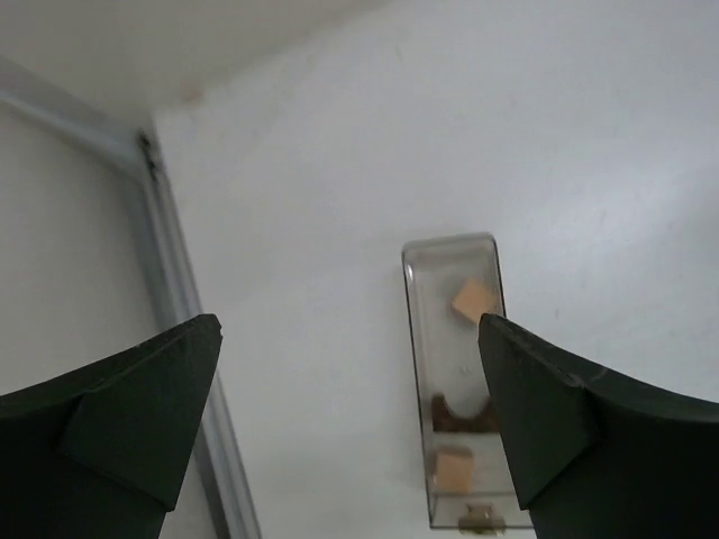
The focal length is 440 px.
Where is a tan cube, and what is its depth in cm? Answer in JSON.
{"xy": [475, 300], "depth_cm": 40.4}
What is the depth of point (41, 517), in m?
0.069
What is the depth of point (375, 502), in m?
0.407
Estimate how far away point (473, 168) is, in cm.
42.1
